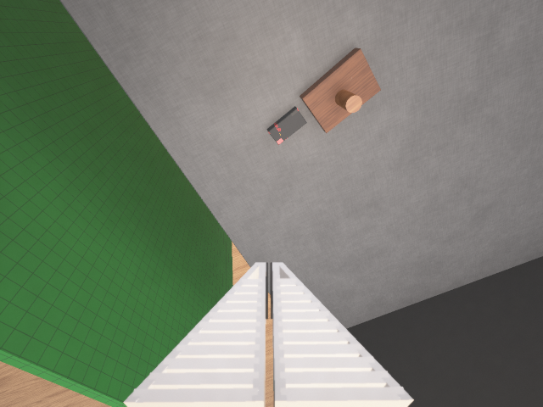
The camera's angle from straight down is 35°.
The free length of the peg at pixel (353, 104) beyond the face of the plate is 41 millimetres.
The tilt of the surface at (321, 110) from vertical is 90°.
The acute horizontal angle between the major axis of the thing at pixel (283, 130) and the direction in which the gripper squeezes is 38°.
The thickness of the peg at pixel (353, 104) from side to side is 22 millimetres.
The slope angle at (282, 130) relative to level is 0°.
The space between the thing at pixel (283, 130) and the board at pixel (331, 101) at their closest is 13 millimetres.
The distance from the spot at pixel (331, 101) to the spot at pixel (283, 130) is 78 millimetres.
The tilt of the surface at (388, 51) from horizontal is 0°.
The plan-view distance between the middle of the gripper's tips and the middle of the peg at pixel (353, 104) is 147 millimetres.
